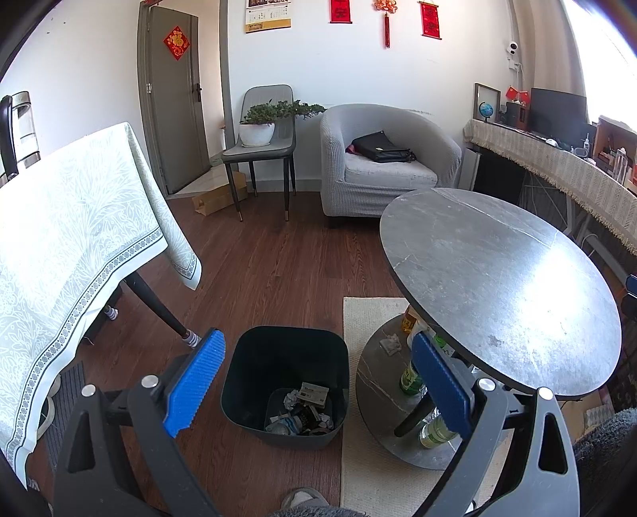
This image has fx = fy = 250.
depth to pixel column 268, row 236:
1.309 m
pixel column 402, row 187 observed depth:
1.099 m
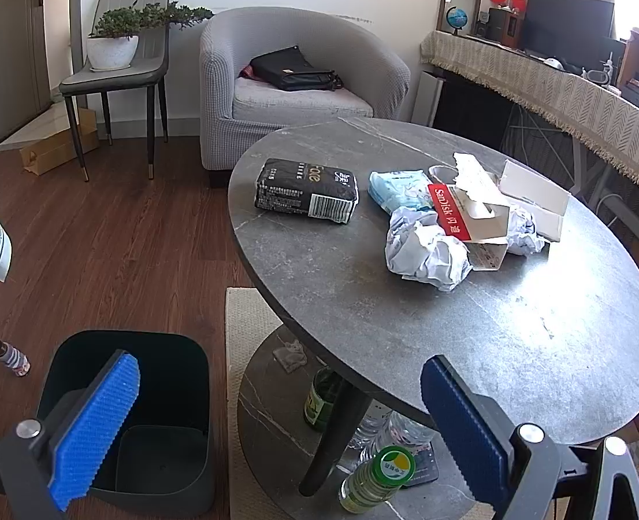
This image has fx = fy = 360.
depth to pixel column 319, row 111:
1.095 m
pixel column 82, row 14 observed depth:
1.091 m
